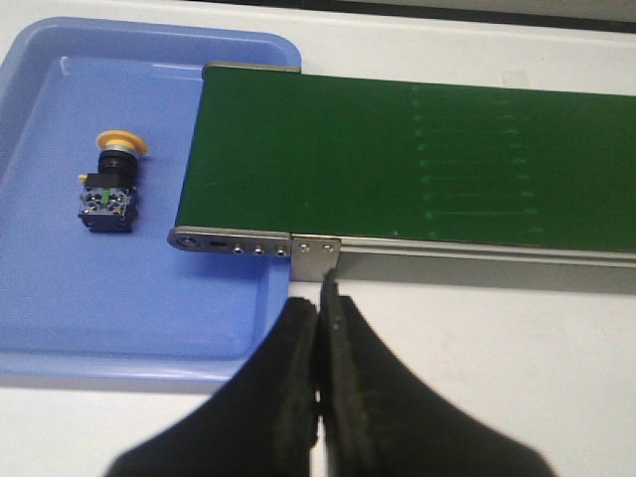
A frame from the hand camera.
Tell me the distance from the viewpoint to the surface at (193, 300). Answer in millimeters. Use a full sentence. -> Relative to the camera, the surface at (193, 300) sits at a depth of 362 millimeters.
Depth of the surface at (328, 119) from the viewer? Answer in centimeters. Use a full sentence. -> The z-distance from the camera to the surface at (328, 119) is 38 centimeters.
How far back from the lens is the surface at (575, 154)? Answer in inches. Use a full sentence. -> The surface at (575, 154) sits 15 inches from the camera.
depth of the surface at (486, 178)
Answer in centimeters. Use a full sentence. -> The surface at (486, 178) sits 36 centimeters from the camera.
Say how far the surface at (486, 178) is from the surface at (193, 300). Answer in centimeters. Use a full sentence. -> The Euclidean distance from the surface at (486, 178) to the surface at (193, 300) measures 23 centimeters.
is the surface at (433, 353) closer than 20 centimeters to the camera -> No
